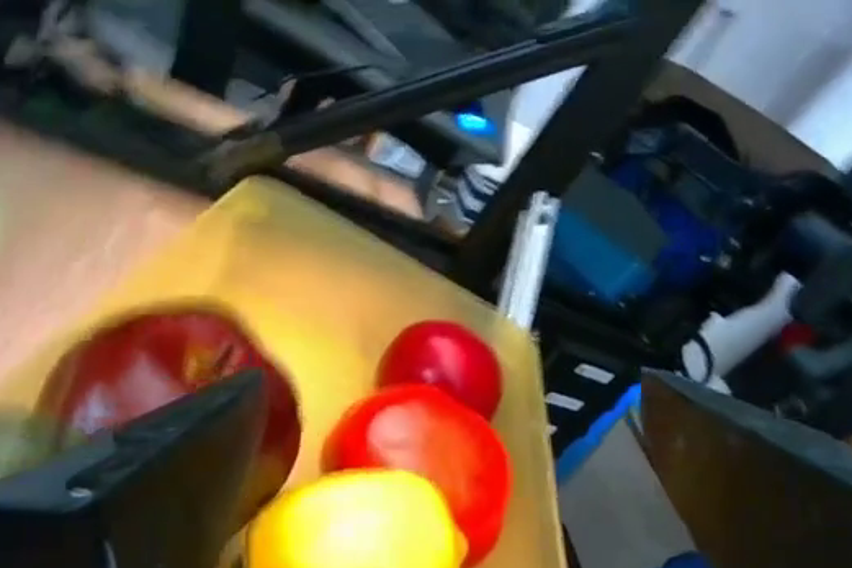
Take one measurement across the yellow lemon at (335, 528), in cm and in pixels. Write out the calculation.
Real span ≈ 6.3 cm
Edges: (251, 528), (457, 528)
Span in pixels = 457 − 251 = 206 px
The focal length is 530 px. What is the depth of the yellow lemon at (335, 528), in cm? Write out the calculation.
Depth = focal length × real span ÷ span in pixels = 530 × 6.3 ÷ 206 = 16.2 cm
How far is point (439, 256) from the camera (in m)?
0.446
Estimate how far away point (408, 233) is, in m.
0.449
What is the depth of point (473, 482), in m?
0.198
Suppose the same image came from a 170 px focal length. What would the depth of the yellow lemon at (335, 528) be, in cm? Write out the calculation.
Depth = focal length × real span ÷ span in pixels = 170 × 6.3 ÷ 206 = 5.2 cm
